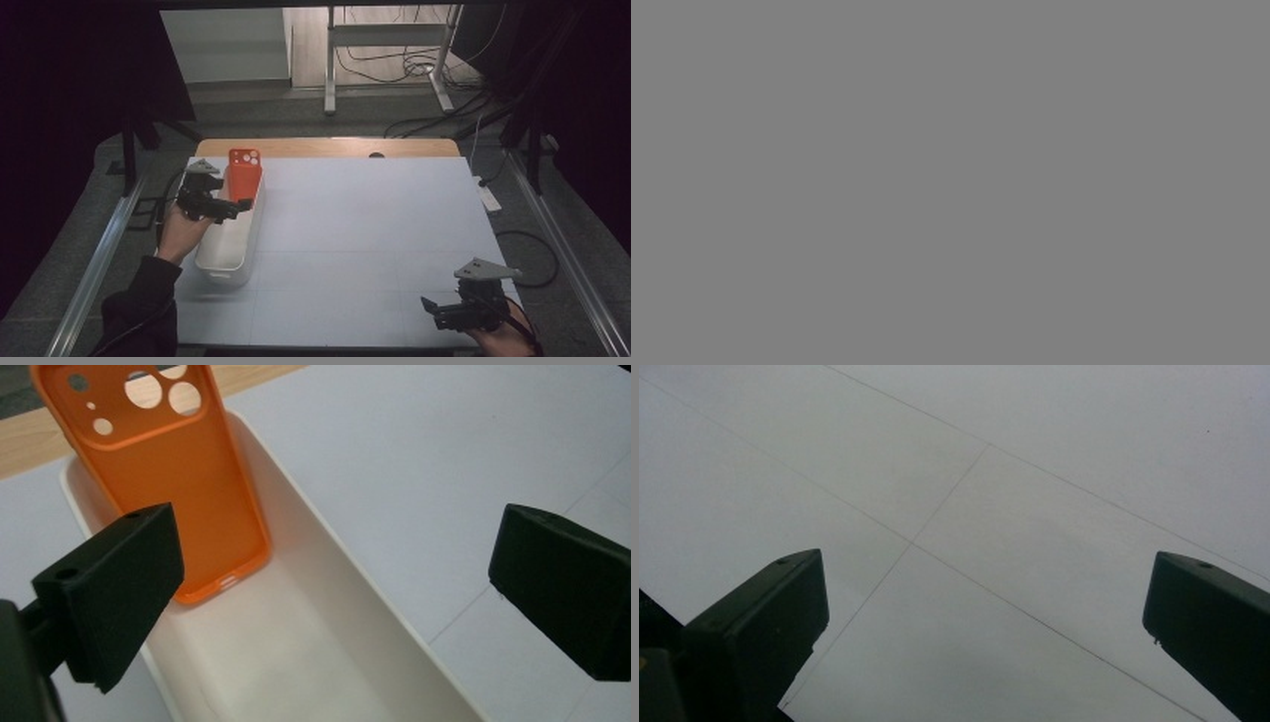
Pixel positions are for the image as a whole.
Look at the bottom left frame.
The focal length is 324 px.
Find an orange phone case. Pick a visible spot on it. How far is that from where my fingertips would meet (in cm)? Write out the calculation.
Where the fingertips would meet: pixel (329, 529), depth ≈ 10.8 cm
Orange phone case: pixel (179, 477), depth ≈ 18.5 cm
Forward = object depth − fingertip depth = 18.5 − 10.8 = 7.7 cm
Right of the fingertips ≈ -8.3 cm
Down from the fingertips ≈ -3.4 cm
Distance = √(forward² + right² + down²) = √(7.7² + (-8.3)² + (-3.4)²) = 11.8 cm
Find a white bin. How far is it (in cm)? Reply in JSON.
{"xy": [313, 663], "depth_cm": 21.3}
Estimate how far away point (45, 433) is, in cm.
30.4
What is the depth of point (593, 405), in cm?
39.7
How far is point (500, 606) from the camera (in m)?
0.25
